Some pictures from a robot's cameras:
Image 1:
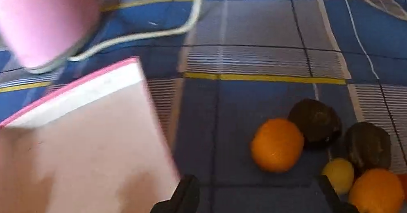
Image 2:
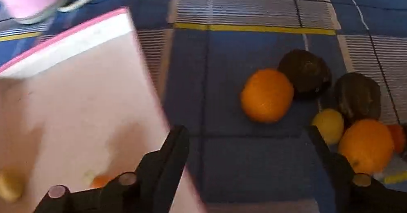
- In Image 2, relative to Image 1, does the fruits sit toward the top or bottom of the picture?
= top
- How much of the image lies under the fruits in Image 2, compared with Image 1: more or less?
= more
